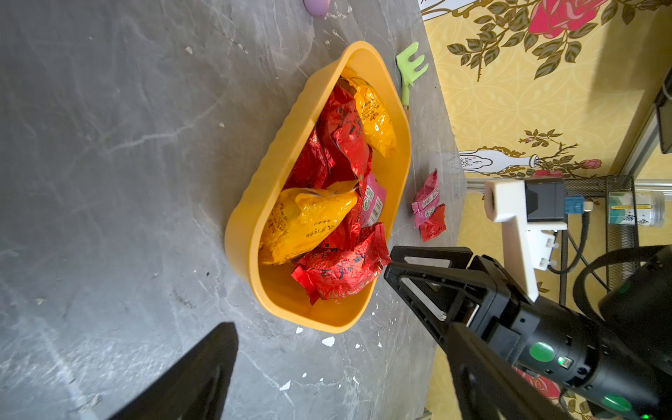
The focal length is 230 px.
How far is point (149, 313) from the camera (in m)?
0.160
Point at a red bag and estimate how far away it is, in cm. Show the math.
Location: (332, 273)
Endpoints: (302, 285), (387, 249)
Size in the image = √((387 − 302)² + (285 − 249)²) = 92 px
Real size ≈ 9.2 cm
Depth = focal length × real size / size in the image = 230 × 9.2 / 92 = 23.0 cm
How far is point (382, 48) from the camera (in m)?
0.367
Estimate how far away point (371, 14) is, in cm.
33.9
